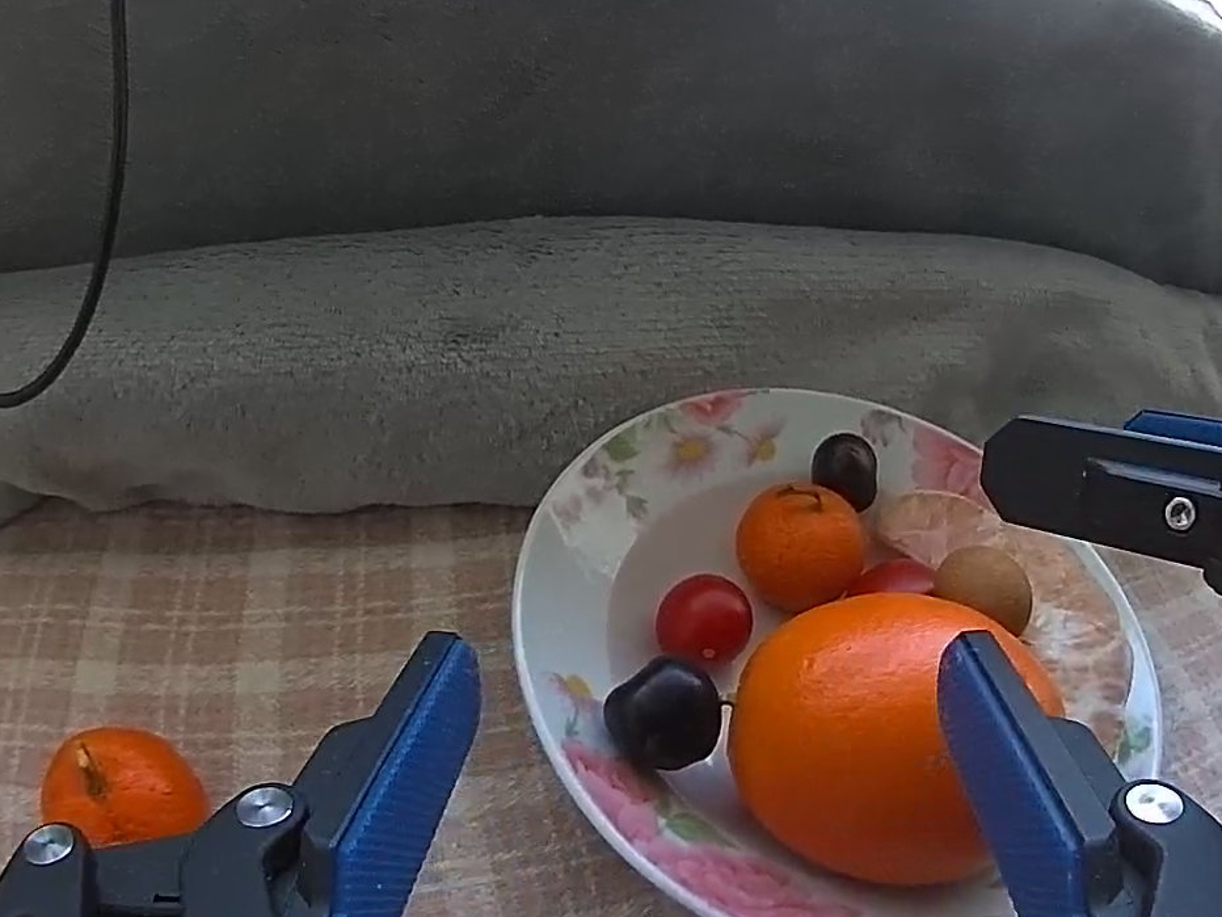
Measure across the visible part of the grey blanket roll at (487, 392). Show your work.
Physical size ≈ 8.0 cm
Edge pixels: (469, 226), (500, 501)
Apparent size = √((500 - 469)² + (501 - 226)²) = 277 px
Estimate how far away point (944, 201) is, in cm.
28.1
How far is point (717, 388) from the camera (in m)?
0.25
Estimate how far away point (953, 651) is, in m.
0.11
